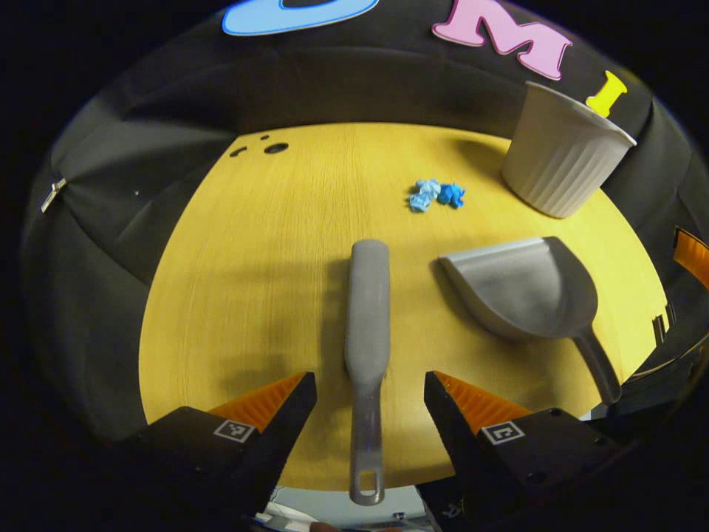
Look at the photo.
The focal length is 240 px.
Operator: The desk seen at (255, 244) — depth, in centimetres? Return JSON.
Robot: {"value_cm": 28.1}
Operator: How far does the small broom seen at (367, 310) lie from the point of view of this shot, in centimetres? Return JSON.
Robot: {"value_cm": 17.7}
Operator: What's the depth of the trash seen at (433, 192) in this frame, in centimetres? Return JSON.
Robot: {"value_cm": 31.2}
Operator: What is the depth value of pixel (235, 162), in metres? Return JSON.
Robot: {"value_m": 0.405}
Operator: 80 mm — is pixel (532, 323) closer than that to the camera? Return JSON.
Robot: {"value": false}
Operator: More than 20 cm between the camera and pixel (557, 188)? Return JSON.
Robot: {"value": true}
